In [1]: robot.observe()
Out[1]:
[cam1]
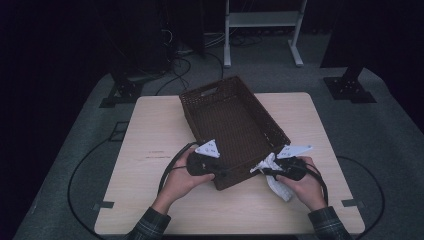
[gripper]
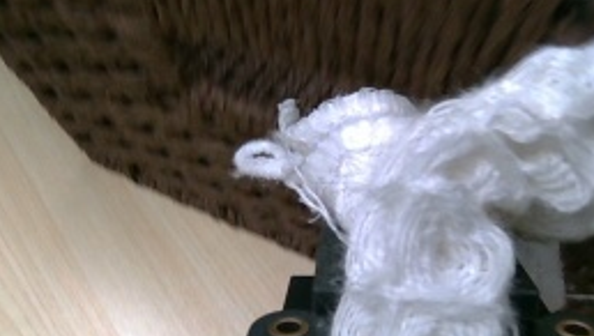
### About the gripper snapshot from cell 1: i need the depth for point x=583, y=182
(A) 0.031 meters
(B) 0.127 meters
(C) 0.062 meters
C

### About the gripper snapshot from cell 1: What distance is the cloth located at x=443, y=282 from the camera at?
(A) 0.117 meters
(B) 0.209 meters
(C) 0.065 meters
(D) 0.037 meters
C

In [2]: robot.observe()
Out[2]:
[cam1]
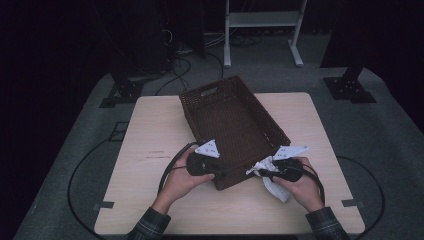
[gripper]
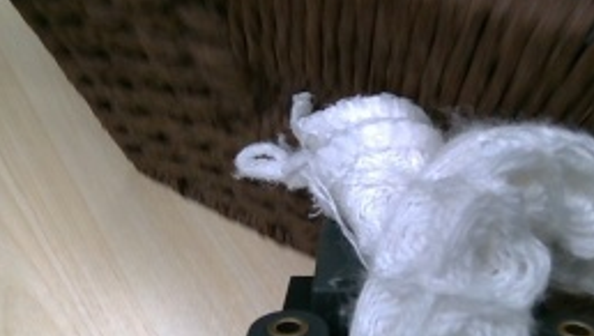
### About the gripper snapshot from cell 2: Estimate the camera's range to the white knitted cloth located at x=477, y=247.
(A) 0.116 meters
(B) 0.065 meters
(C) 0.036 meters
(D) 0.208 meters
B

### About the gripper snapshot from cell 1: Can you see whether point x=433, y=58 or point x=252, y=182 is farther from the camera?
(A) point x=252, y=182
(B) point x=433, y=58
A

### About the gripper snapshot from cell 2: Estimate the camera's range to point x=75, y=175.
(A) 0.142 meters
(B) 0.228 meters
B

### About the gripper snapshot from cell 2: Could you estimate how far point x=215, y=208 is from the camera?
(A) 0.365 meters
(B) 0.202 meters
B

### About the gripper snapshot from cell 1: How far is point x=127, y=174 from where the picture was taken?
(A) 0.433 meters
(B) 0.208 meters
B

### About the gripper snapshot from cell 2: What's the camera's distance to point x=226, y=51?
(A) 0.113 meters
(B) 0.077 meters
A

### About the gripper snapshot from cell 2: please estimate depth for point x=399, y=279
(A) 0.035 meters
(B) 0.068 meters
B

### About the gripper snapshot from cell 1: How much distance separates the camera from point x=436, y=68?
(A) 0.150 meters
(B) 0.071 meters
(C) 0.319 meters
B

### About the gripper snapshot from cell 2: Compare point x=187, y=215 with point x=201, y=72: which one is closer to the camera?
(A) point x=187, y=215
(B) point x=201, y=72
B

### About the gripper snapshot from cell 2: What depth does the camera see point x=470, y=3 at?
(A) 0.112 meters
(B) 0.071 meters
B

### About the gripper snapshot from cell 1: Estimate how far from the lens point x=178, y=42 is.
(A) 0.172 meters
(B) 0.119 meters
B

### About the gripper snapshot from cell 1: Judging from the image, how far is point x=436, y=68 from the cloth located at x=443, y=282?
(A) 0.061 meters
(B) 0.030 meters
B

